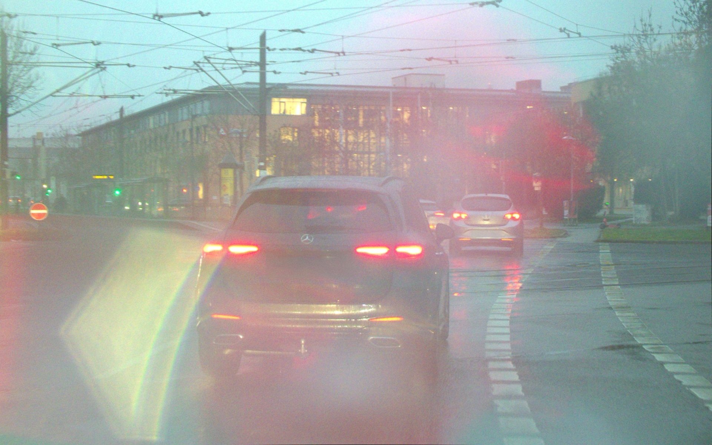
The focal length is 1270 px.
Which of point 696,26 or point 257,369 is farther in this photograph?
point 696,26

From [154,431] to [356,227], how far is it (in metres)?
1.99

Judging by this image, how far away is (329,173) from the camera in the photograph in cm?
883

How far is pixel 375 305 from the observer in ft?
28.7

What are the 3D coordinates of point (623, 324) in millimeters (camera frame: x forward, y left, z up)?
(14315, -3037, -1189)

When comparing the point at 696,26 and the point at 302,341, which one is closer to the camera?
the point at 302,341

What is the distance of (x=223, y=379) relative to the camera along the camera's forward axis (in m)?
8.80

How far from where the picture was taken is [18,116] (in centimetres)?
4457

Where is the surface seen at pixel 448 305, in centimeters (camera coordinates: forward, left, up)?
(873, -65, -60)

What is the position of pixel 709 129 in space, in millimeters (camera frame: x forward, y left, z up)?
(45645, -12769, 3136)

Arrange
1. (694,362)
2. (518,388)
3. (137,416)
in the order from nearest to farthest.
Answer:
(137,416) < (518,388) < (694,362)

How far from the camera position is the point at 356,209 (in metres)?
8.84

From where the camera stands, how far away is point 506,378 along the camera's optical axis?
1002 centimetres

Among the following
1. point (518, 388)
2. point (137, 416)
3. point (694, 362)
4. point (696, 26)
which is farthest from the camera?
point (696, 26)

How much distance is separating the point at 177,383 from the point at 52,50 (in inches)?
1485

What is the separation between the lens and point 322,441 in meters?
8.73

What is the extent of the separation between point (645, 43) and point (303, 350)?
37.8 m

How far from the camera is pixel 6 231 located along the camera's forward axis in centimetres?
4693

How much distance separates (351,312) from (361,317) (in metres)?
0.08

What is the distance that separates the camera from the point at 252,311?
29.1ft

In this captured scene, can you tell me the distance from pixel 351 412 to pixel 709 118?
48.9 meters

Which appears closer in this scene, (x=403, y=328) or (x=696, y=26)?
(x=403, y=328)

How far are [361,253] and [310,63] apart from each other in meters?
1.35
